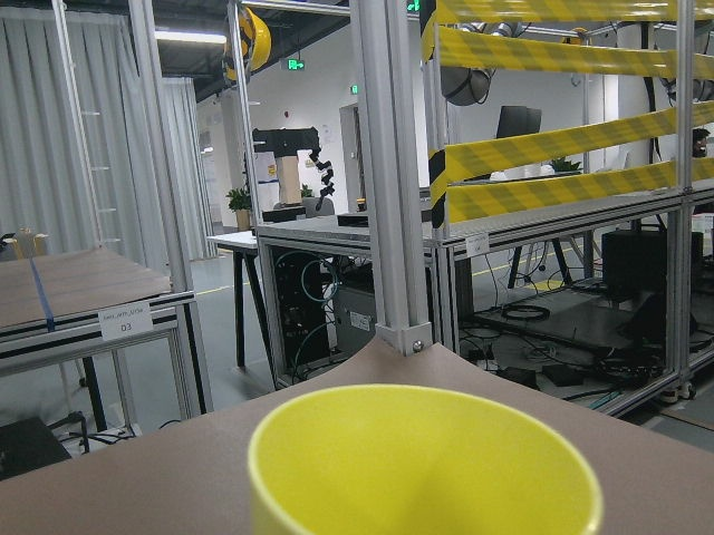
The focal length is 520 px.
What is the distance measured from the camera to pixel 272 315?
2.379 meters

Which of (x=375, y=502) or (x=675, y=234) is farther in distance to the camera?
(x=675, y=234)

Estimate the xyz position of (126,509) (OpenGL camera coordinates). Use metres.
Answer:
(-0.115, -0.120, -0.258)

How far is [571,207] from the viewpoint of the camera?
5.173 ft

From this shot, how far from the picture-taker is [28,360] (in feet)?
2.587

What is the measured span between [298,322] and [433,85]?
1.494 m

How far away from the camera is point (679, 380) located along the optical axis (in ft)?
6.565

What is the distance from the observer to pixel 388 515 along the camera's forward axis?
181mm

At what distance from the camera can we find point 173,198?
0.921 metres

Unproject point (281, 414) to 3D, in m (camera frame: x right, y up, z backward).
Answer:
(-0.024, -0.045, -0.162)

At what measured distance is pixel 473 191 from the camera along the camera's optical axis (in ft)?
4.479

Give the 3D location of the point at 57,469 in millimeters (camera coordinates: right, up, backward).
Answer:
(-176, -118, -304)

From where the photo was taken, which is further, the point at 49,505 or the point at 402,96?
the point at 402,96

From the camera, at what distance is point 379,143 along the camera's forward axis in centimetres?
38.7

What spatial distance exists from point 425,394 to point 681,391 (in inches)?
88.45

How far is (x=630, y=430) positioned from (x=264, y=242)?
6.775 ft

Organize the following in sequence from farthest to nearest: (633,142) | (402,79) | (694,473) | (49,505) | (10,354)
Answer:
(633,142) → (10,354) → (402,79) → (49,505) → (694,473)

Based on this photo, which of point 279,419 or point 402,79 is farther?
point 402,79

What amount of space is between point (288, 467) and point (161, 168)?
84.7 centimetres

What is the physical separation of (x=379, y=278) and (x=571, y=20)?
1451 millimetres

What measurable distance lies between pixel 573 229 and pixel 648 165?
0.509 meters

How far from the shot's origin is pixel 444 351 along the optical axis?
0.405 m

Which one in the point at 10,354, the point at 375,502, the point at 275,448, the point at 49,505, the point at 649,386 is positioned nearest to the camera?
the point at 275,448
